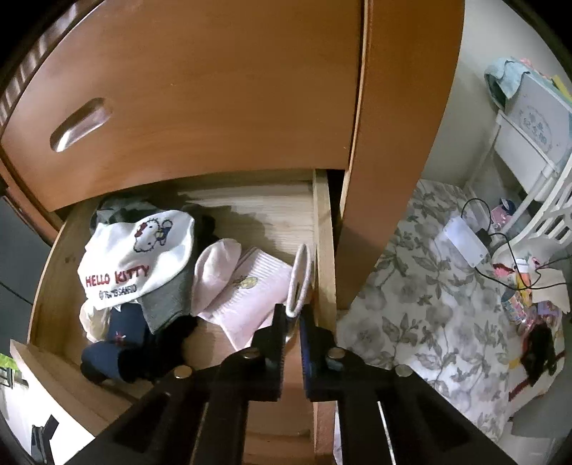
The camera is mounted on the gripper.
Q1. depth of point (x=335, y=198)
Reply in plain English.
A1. It's roughly 18 cm from the lens.

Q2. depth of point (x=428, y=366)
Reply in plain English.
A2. It's roughly 29 cm from the lens.

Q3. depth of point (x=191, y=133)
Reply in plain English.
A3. It's roughly 11 cm from the lens.

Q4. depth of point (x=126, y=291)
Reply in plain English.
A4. It's roughly 15 cm from the lens.

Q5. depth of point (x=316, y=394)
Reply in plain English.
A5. It's roughly 7 cm from the lens.

